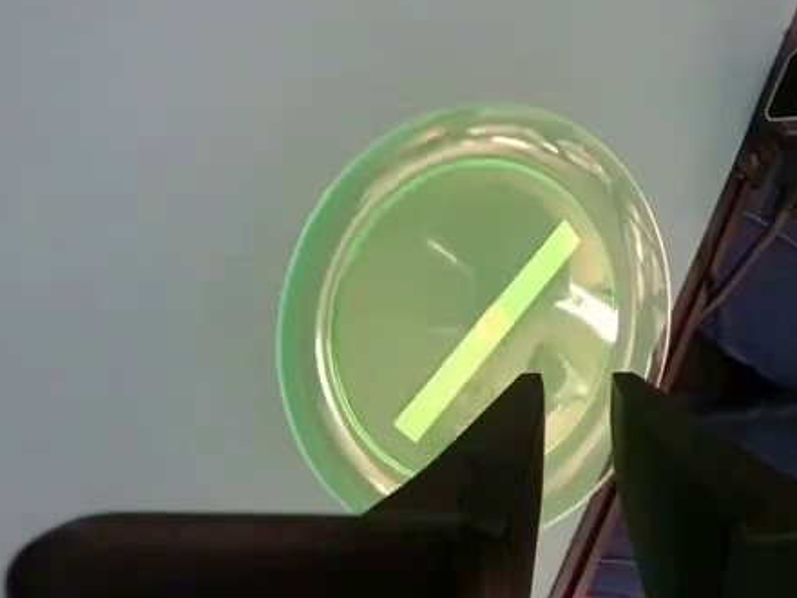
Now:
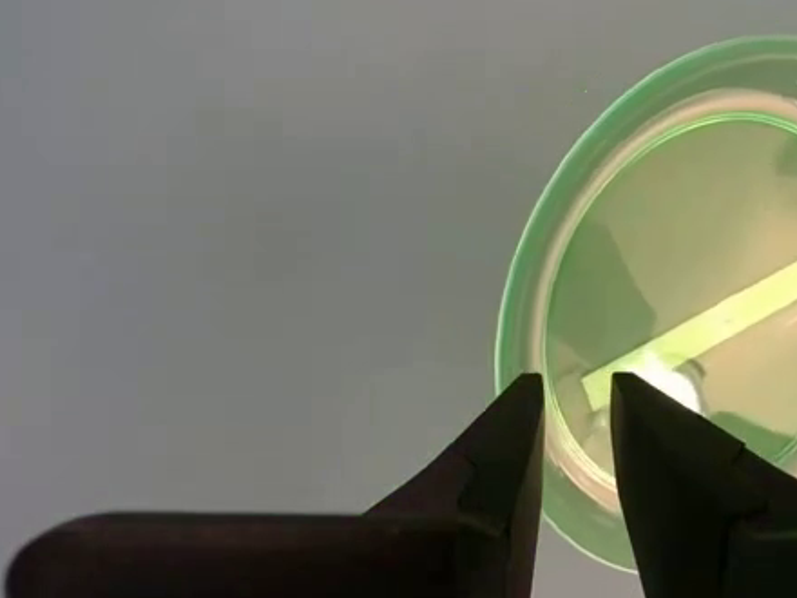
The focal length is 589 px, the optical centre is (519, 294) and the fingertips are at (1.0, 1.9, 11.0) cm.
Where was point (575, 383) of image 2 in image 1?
[387, 426]
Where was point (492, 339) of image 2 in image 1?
[285, 421]
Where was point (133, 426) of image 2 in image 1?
out of view
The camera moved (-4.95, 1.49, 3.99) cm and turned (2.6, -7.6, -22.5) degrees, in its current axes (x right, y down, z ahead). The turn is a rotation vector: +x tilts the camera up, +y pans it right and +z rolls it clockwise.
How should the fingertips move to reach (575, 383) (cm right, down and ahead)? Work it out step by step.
In image 1: (387, 426)
Lens distortion: small
Without the rotation = (387, 426) rotated by (-2.6, 7.6, 22.5) degrees = (420, 405)
Parallax in x = 420 − 575 = -155 px
Pixels from centre = 420 − 519 = -99 px
Depth = (focal length × move right − pixels from centre × move ahead) / parallax = (589 × (-4.95) − (-99) × 3.99) / (-155) = (-2915.55 − (-395.01)) / (-155) = -2520.54 / (-155) = 16.3 cm
Right of the camera = (x − centre x) × depth / focal length = (575 − 519) × 16.3 / 589 = 1.5 cm
Down from the camera = (y − centre y) × depth / focal length = (383 − 294) × 16.3 / 589 = 2.5 cm
From the fingertips = (right, down, depth) − fingertips = (1.5, 2.5, 16.3) − (1.0, 1.9, 11.0) = (0.5, 0.6, 5.3) cm
Between the fingers? no
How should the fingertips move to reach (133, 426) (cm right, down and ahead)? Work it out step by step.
In image 1: out of view, so can't triangulate
Depth by eye ≈ 12.5 cm
Right of the camera = (x − centre x) × depth / focal length = (133 − 519) × 12.5 / 589 = -8.2 cm
Down from the camera = (y − centre y) × depth / focal length = (426 − 294) × 12.5 / 589 = 2.8 cm
From the fingertips = (right, down, depth) − fingertips = (-8.2, 2.8, 12.5) − (1.0, 1.9, 11.0) = (-9.2, 0.9, 1.5) cm
Between the fingers? no
